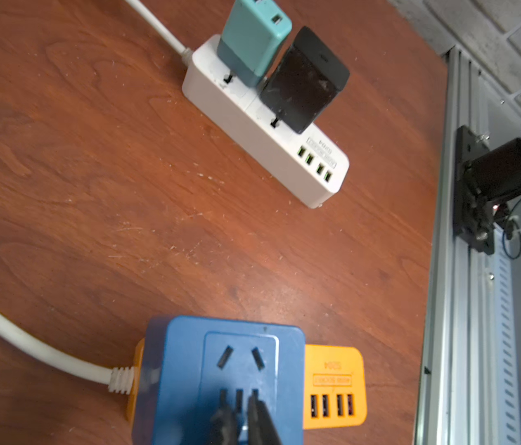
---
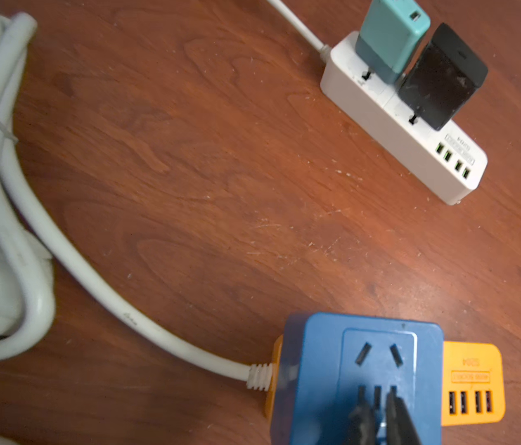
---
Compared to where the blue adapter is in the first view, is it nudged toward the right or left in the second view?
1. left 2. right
2
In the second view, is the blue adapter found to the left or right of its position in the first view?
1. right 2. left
1
